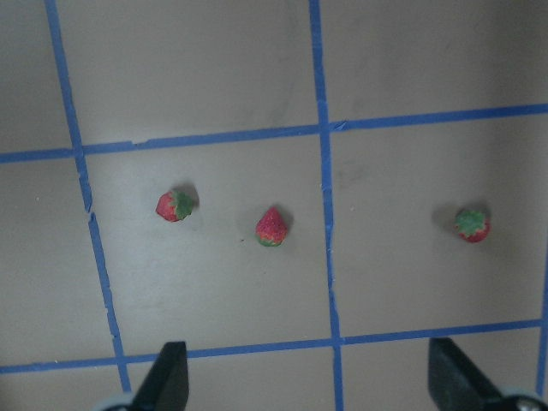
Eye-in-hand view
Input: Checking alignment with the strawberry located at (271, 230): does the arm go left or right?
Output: left
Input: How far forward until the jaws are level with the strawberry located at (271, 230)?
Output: 23.3 cm
